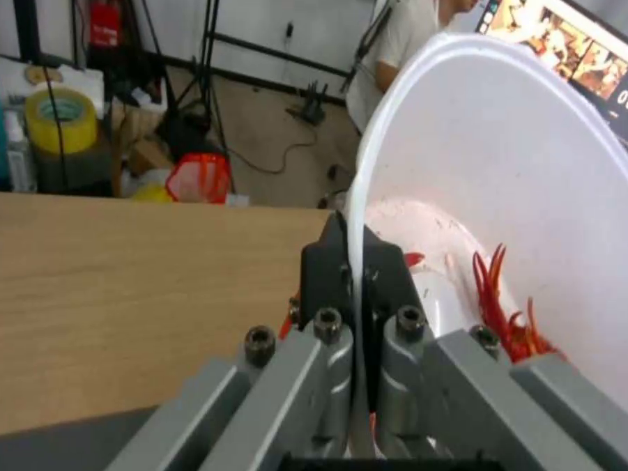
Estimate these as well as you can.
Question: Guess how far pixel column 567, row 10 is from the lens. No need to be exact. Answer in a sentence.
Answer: The camera is separated from pixel column 567, row 10 by 107 centimeters.

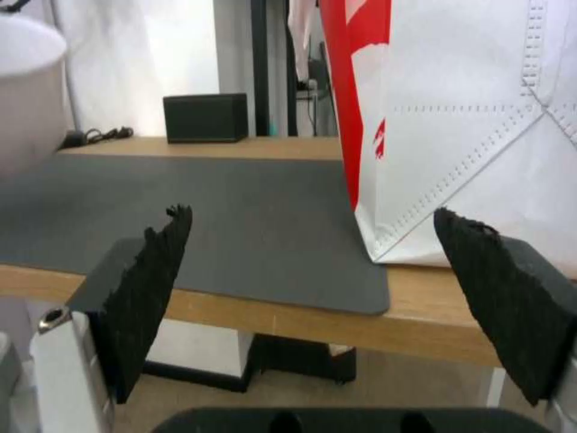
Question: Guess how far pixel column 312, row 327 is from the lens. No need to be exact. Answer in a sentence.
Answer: The camera is separated from pixel column 312, row 327 by 22 centimeters.

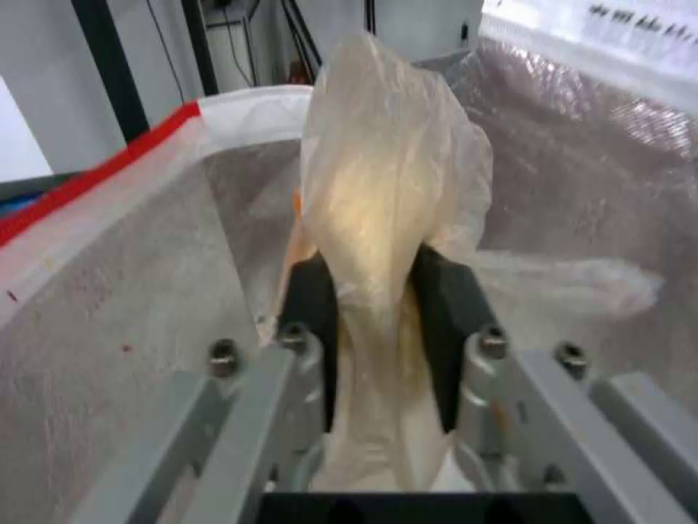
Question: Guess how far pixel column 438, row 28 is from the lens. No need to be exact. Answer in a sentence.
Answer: The camera is separated from pixel column 438, row 28 by 267 centimeters.

